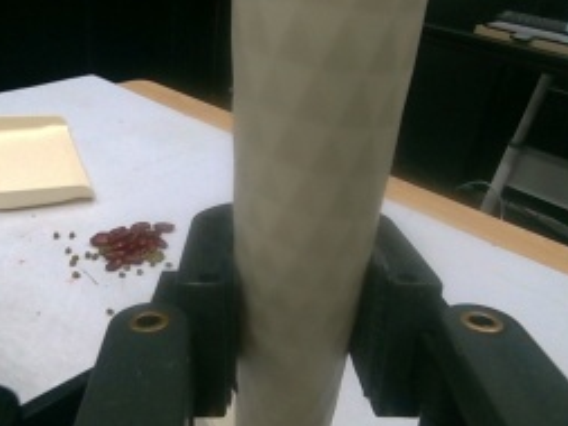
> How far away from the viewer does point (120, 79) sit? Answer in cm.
About 159.6 cm.
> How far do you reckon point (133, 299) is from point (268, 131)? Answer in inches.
About 11.3 in.
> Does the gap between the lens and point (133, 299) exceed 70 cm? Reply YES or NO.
NO.
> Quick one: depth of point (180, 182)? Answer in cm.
About 47.6 cm.
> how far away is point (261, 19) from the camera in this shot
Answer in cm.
About 6.1 cm.
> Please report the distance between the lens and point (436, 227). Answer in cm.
About 47.6 cm.
